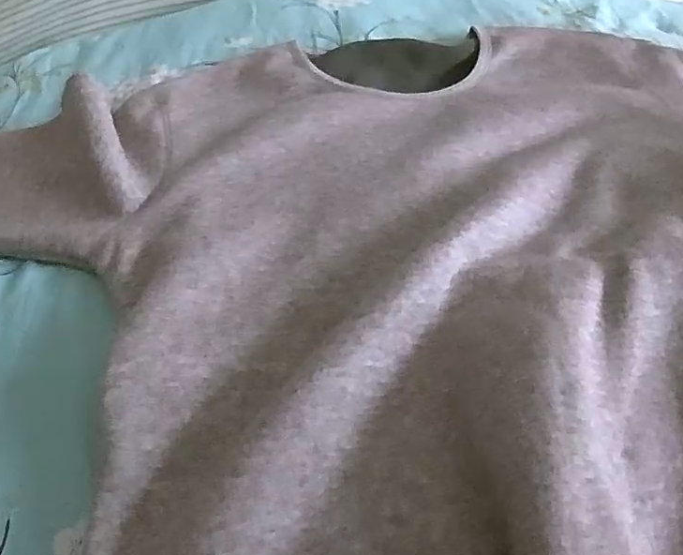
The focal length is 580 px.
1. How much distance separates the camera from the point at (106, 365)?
0.247 m
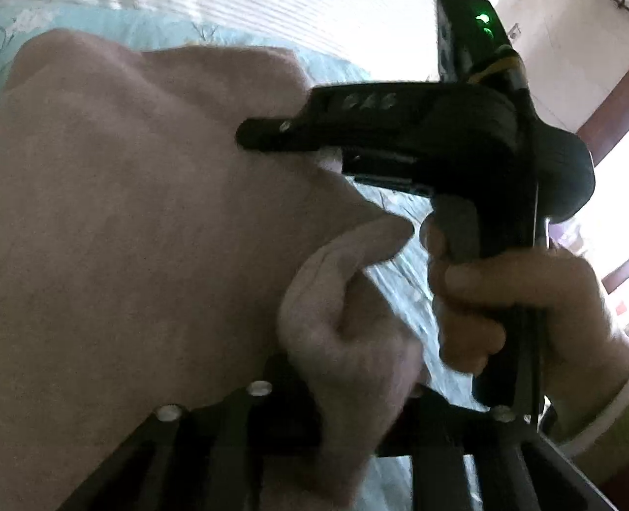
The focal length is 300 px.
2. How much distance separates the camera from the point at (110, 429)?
0.076 m
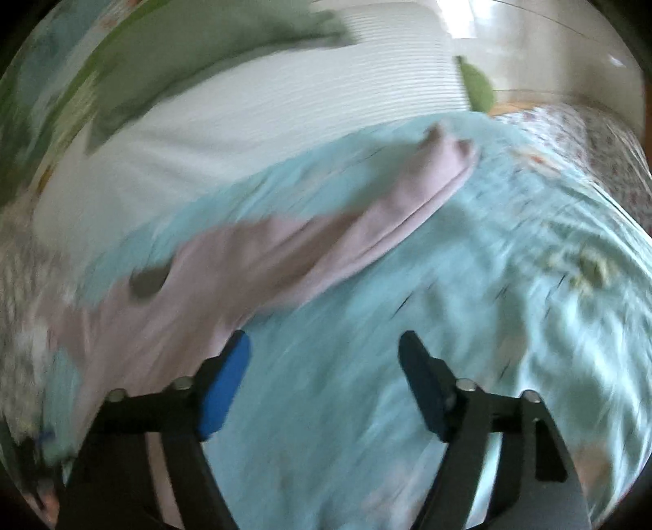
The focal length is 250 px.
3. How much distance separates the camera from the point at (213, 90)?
0.372 m
